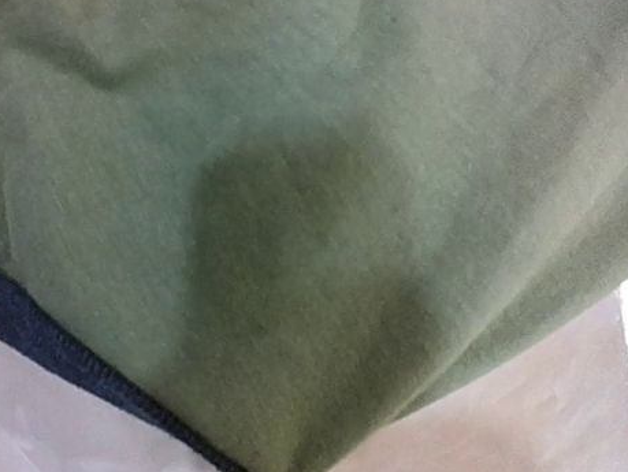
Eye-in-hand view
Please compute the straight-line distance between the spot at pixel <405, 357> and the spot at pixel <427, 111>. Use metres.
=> 0.057 m.
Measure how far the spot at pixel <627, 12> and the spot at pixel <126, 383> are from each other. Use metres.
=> 0.170 m.
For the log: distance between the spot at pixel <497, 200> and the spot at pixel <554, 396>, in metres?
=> 0.064 m.
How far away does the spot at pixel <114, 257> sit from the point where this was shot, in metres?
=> 0.098 m.
